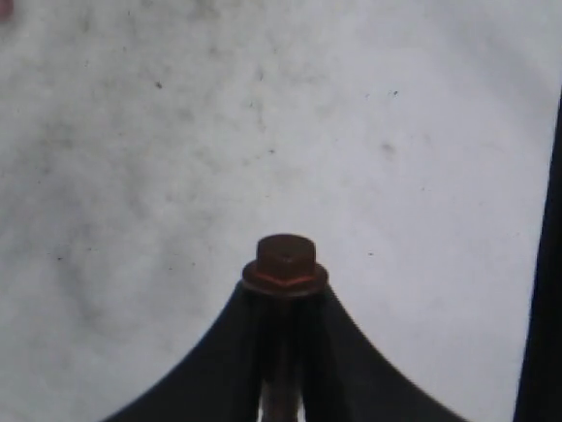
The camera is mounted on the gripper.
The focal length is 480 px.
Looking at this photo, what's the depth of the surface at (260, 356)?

10.0cm

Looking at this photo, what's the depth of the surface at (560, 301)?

31.0cm

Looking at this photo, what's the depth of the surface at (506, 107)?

33.2cm

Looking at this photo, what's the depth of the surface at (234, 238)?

25.4cm

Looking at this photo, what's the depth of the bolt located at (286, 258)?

10.3cm

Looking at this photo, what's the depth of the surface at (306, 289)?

10.5cm

